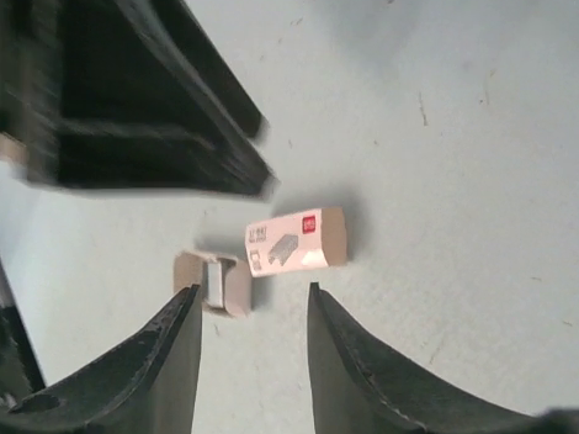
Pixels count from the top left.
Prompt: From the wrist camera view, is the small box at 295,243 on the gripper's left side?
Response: no

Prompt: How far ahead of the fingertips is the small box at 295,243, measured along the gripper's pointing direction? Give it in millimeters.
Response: 86 millimeters from the fingertips.

